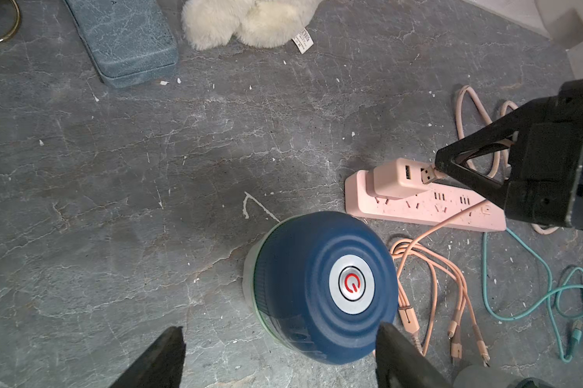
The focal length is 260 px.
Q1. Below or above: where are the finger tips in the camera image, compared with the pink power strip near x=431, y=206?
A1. below

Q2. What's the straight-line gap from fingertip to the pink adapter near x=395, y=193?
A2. about 19.8 cm

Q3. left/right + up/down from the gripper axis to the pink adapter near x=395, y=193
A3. 11.2 cm to the right, then 2.3 cm down

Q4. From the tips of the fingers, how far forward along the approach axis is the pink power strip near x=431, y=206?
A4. about 19.7 cm

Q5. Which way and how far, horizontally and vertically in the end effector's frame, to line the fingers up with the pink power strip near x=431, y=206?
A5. 17.4 cm to the right, then 5.6 cm down

